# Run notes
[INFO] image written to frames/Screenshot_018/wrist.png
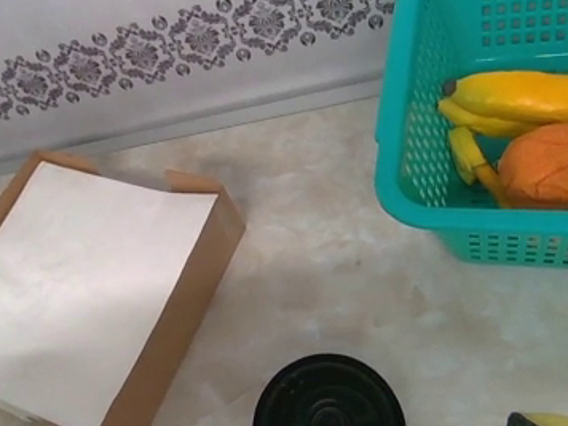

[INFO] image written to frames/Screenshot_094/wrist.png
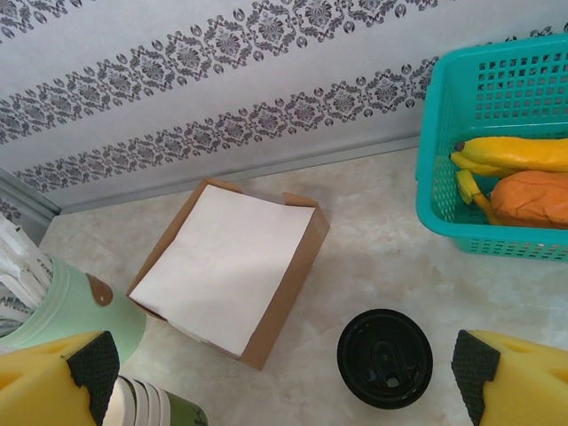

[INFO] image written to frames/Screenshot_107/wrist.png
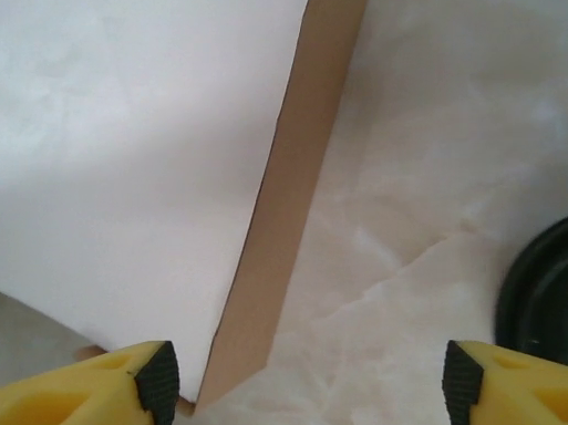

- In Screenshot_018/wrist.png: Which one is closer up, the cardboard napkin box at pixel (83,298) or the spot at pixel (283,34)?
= cardboard napkin box at pixel (83,298)
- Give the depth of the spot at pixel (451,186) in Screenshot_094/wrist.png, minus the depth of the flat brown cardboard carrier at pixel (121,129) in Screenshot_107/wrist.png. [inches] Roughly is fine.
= 9
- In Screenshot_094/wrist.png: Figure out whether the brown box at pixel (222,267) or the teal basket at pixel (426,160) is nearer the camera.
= teal basket
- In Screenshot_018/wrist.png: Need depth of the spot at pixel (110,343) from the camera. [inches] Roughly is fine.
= 17
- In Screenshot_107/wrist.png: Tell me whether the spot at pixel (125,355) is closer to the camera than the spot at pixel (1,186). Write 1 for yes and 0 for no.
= 1
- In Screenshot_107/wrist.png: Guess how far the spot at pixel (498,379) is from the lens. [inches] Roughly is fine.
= 3
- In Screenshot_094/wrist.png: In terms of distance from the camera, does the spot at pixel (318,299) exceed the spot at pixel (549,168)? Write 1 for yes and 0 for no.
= 1
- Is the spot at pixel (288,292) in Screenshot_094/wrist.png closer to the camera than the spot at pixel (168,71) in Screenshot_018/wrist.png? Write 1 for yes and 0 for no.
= 1
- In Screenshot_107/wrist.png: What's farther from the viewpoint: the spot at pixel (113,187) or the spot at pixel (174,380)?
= spot at pixel (113,187)
